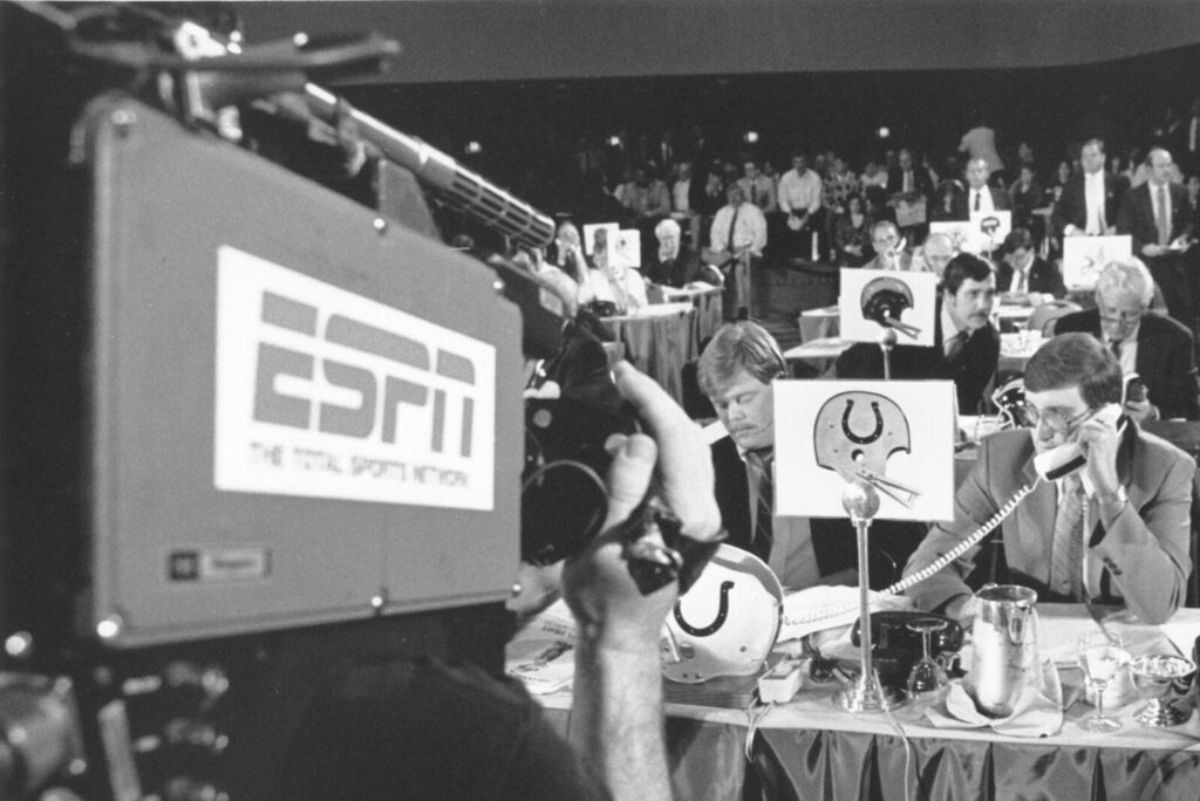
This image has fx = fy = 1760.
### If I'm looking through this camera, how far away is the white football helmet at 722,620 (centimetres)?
283.7 centimetres

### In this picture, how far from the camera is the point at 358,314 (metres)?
1.688 metres

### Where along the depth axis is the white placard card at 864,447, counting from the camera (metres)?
2.987 metres

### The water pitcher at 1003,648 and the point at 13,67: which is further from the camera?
The water pitcher at 1003,648

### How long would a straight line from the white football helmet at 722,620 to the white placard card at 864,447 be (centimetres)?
40.1 centimetres

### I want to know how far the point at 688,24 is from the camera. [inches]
138.4 inches

